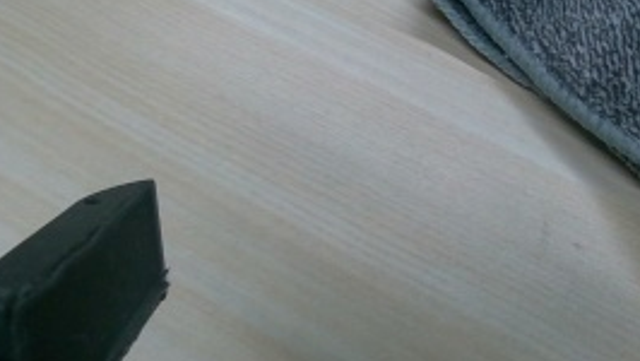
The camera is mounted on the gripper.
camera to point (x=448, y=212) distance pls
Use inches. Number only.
5.9

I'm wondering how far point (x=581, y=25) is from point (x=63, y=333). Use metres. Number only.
0.158

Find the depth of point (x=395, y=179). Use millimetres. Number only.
155

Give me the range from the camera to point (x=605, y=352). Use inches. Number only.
5.2

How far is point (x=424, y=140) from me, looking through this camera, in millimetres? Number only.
159

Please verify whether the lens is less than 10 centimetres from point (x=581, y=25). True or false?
false

